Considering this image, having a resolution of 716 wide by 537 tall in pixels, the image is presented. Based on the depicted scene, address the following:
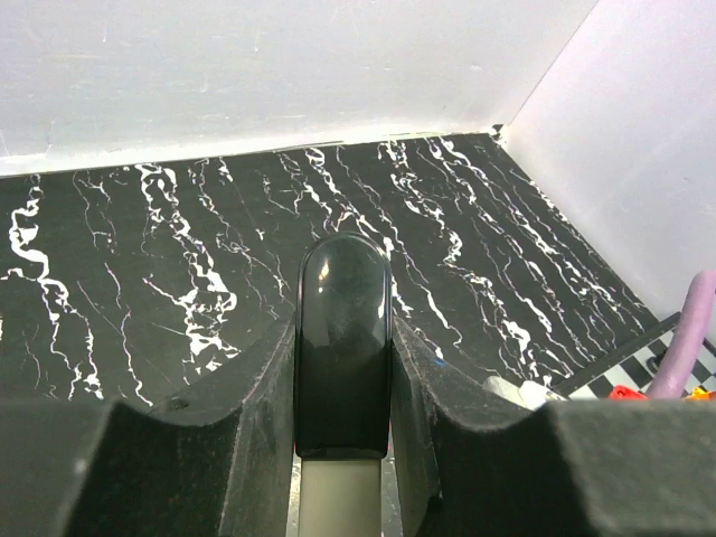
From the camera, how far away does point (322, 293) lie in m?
0.122

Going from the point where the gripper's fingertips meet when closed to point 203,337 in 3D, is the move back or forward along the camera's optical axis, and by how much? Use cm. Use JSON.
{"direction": "forward", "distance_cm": 25.8}

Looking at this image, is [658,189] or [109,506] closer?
[109,506]

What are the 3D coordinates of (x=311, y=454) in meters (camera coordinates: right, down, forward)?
(-0.011, 0.051, 0.122)

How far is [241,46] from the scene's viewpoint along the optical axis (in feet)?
1.563

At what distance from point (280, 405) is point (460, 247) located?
523 millimetres

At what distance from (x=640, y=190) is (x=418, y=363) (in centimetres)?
71.3

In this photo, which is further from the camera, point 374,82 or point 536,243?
point 536,243

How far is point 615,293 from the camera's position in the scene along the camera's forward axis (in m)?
0.645

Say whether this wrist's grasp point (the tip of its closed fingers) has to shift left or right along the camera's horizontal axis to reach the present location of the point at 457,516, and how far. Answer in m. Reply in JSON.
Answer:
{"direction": "right", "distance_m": 0.019}

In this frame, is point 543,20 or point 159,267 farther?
point 543,20

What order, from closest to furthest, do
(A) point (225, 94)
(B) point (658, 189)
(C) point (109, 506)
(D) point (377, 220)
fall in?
(C) point (109, 506) → (A) point (225, 94) → (D) point (377, 220) → (B) point (658, 189)

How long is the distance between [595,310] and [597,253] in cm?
13.1

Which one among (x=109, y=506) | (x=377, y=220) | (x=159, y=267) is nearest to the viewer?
(x=109, y=506)

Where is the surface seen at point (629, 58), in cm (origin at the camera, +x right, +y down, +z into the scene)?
(41.7, -31.9, 64.6)

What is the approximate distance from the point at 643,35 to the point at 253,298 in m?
0.664

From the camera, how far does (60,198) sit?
447 millimetres

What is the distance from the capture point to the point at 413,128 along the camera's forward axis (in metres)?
0.728

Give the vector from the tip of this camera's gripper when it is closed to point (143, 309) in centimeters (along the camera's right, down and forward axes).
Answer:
(-19.0, 1.7, 25.6)

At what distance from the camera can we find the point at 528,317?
0.558 m

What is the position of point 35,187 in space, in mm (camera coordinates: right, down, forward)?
(-323, -87, 445)

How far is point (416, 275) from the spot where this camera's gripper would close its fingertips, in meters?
0.400

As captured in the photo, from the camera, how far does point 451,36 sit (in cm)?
60.5

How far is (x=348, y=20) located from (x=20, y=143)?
1.249 ft

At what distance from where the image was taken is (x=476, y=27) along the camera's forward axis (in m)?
0.612

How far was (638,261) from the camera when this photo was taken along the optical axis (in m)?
0.677
